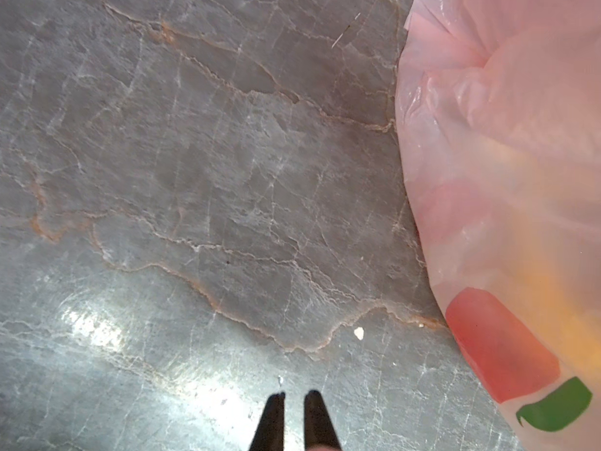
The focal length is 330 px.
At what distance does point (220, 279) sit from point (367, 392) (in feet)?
0.33

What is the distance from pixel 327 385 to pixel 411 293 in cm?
6.7

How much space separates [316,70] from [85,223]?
0.442ft

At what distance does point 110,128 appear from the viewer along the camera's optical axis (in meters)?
0.15

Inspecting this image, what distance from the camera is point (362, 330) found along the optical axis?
0.18 meters

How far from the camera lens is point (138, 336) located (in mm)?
156

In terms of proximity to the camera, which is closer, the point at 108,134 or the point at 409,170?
the point at 108,134

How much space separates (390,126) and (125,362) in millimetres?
177

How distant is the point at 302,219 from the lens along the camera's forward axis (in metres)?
0.17

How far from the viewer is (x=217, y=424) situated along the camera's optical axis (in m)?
0.16

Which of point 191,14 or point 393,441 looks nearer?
point 191,14

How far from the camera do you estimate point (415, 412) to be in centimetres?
19.1

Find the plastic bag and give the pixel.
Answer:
[565, 160]

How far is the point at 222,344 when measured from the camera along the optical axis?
0.541 ft

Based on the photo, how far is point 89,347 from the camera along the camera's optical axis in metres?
0.15

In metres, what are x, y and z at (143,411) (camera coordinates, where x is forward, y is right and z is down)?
(0.156, -0.075, 0.083)

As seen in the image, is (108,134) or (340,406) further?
(340,406)

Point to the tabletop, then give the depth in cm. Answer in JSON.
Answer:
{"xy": [133, 160], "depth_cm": 15.5}

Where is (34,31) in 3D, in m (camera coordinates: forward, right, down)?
(0.145, -0.119, -0.081)
